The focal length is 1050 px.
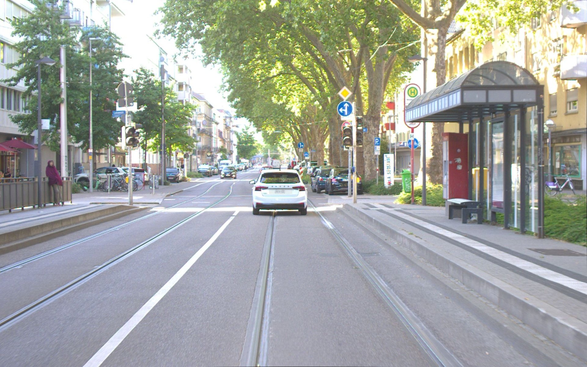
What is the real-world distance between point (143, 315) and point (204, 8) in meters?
41.4

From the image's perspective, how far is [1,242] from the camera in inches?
718

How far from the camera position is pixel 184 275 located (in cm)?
1440

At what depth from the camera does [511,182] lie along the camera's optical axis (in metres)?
20.5

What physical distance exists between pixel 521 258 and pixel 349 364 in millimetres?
6043

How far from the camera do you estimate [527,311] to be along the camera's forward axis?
9.20 metres

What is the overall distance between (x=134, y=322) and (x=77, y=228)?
553 inches

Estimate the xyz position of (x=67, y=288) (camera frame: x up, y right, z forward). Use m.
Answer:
(-1.37, -2.84, 13.31)

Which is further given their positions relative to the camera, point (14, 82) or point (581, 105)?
point (14, 82)

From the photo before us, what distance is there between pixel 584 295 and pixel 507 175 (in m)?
11.5

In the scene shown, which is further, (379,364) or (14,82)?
(14,82)

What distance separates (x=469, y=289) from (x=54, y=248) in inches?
404

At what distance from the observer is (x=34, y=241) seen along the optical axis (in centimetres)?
1969

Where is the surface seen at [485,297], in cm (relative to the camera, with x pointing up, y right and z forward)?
(-123, 205, 1103)

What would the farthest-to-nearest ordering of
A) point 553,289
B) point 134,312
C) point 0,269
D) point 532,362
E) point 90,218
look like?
point 90,218
point 0,269
point 134,312
point 553,289
point 532,362

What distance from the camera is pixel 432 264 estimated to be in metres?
14.6

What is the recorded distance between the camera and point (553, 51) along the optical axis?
6245 centimetres

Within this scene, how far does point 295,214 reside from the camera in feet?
105

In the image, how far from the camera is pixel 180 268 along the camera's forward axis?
1541 cm

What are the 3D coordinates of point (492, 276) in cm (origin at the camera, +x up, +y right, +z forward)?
(-104, 218, 1136)

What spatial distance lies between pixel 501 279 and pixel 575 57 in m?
45.1

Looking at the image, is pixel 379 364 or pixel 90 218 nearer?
pixel 379 364

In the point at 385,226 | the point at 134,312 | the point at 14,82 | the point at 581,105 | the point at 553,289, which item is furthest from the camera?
the point at 14,82
